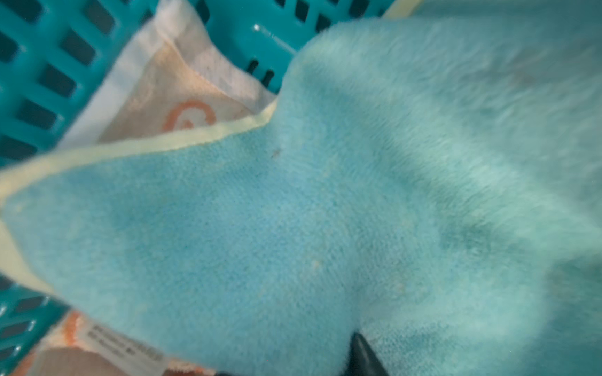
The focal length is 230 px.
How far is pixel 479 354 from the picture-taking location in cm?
8.8

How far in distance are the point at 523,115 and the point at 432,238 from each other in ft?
0.140

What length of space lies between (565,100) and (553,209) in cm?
3.2

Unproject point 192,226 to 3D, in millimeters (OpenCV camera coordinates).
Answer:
(-36, 12, 76)

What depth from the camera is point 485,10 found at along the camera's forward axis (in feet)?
0.260

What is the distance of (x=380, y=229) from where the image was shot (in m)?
0.081

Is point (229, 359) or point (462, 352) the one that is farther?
point (462, 352)

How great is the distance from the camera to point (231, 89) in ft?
0.342

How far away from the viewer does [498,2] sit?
7.8cm

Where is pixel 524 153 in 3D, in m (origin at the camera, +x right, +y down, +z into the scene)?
(0.068, -0.010, 0.074)

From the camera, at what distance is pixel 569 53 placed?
0.067 meters

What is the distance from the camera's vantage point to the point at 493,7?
0.079m

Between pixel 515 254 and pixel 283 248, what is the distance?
83 millimetres

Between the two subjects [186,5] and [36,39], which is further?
[186,5]

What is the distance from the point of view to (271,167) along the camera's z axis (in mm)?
85

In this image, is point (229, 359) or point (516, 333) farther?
point (516, 333)

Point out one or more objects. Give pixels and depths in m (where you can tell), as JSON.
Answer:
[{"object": "mint-green towel", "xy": [329, 199], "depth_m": 0.079}, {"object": "small sewn tag", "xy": [127, 347]}, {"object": "orange towel", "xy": [181, 116], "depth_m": 0.096}]
